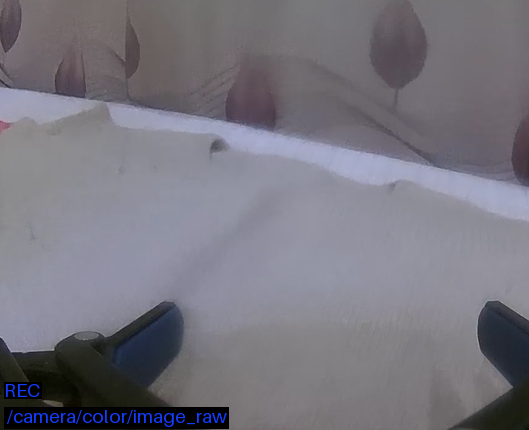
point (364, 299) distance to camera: 21.6 cm
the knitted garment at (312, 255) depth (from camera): 24.9 cm
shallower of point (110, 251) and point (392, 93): point (110, 251)
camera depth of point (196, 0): 41.4 cm
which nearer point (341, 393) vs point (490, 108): point (341, 393)
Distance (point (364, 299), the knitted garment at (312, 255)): 4.4 cm
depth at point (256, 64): 42.9 cm
